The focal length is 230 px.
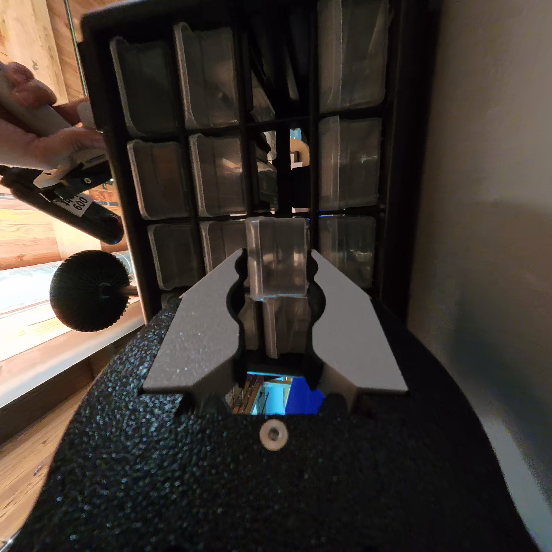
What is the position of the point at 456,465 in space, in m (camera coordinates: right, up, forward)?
(0.038, -0.040, 0.049)

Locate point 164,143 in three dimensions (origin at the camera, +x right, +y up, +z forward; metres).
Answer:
(-0.082, 0.097, 0.171)

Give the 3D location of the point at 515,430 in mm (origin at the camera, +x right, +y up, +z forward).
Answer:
(72, -46, 69)

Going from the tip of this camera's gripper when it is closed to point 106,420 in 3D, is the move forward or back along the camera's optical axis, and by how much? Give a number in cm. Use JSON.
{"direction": "back", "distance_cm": 9.7}

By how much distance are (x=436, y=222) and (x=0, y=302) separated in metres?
2.130

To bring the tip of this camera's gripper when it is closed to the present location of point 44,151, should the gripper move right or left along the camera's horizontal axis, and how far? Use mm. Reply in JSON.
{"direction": "left", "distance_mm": 208}

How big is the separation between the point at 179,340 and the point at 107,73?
7.73 inches

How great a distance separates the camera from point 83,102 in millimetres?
217

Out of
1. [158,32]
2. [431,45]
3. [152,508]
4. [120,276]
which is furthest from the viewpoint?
[120,276]

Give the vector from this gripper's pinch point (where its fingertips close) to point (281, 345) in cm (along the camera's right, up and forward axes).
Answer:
(0.5, -7.3, 4.4)

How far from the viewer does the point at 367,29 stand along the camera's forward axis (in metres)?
0.131

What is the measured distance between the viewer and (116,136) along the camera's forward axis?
6.53 inches

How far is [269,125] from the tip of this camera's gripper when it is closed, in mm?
87

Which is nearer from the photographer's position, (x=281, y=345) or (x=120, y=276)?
(x=281, y=345)

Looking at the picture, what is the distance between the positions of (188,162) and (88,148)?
0.138m

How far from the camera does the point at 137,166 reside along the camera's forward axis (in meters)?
0.168

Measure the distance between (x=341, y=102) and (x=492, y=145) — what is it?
0.093 m

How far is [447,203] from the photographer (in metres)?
0.109

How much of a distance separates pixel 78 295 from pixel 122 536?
1346mm

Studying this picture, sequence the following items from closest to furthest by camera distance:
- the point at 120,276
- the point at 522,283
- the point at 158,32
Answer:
the point at 522,283, the point at 158,32, the point at 120,276

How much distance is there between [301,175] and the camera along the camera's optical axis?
290mm

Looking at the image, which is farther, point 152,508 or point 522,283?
point 522,283

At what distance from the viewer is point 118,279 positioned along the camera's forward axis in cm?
124.6

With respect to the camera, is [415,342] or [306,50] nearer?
[415,342]

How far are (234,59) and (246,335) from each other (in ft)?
0.652

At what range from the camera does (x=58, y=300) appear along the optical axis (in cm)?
98.7

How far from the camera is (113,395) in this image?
61 mm
